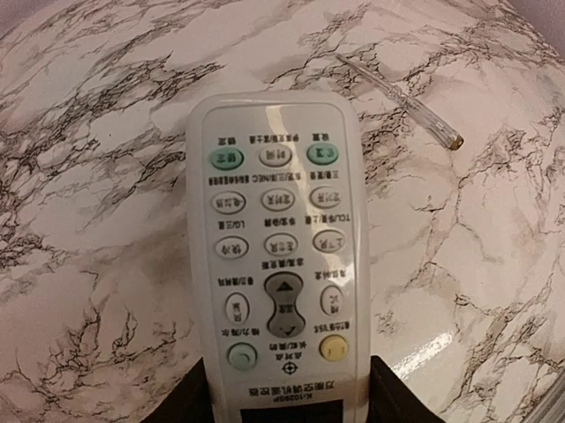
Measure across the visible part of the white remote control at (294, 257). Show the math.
Actual size ≈ 4.6 cm
Edges: (192, 262), (366, 255)
Size in pixels = sqrt((366 - 192)^2 + (262 - 255)^2) = 174 px
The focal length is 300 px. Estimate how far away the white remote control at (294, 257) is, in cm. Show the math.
Distance = focal length * actual size / size in pixels = 300 * 4.6 / 174 = 7.9 cm
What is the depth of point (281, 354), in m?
0.073
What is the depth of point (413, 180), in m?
0.205
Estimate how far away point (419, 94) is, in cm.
23.3
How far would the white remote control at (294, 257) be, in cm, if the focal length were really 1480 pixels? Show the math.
Distance = focal length * actual size / size in pixels = 1480 * 4.6 / 174 = 39.1 cm
